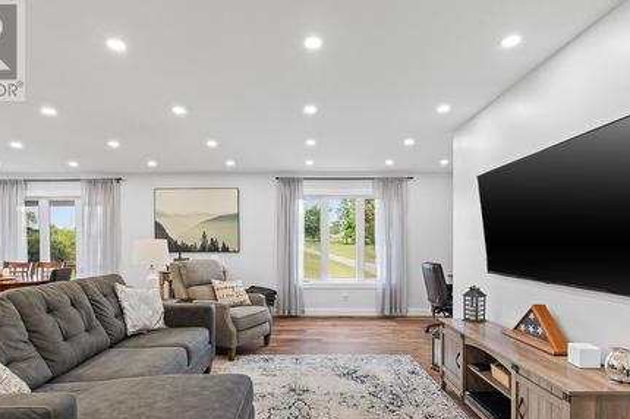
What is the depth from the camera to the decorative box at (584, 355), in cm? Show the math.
Edge pixels: (566, 355), (602, 355)
Real size across the view: about 19.2 cm
Size in the image = 602 - 566 = 36 px
Focal length: about 350 px
Depth = focal length * real size / size in the image = 350 * 19.2 / 36 = 186.7 cm
